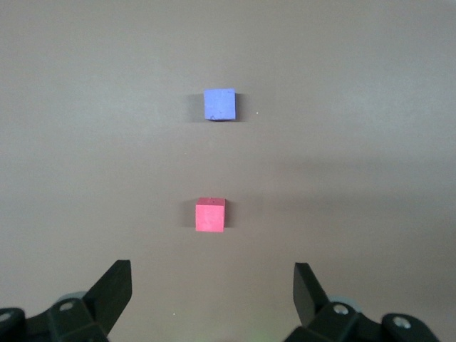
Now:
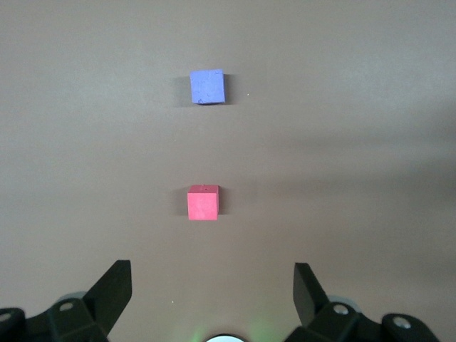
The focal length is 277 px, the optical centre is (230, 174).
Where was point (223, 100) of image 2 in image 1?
[234, 118]
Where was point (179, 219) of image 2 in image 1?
[185, 230]
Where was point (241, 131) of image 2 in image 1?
[249, 147]
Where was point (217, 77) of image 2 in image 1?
[229, 95]
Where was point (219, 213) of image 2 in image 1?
[225, 226]
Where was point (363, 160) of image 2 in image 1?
[364, 179]
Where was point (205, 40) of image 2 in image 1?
[219, 61]
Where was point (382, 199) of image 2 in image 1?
[382, 217]
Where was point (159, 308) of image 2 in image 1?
[160, 318]
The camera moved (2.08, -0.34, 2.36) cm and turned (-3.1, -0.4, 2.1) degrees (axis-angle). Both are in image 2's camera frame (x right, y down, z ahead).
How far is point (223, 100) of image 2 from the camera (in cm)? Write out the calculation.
Match in image 1: (234, 118)
Lens distortion: small
Without the rotation = (234, 118) rotated by (3.1, 0.4, -2.1) degrees = (234, 102)
Shift in x = 234 - 223 = 11 px
Pixels from centre = 234 - 230 = 4 px
Depth = (focal length * move right - pixels from centre * move ahead) / shift = (277 * 2.08 - 4 * 2.36) / 11 = (576.16 - 9.44) / 11 = 566.72 / 11 = 51.5 cm
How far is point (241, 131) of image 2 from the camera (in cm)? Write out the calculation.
Match in image 1: (249, 147)
Lens distortion: small
Without the rotation = (249, 147) rotated by (3.1, 0.4, -2.1) degrees = (250, 131)
Shift in x = 250 - 241 = 9 px, too small to triangulate
Estimated depth ~ 59.4 cm
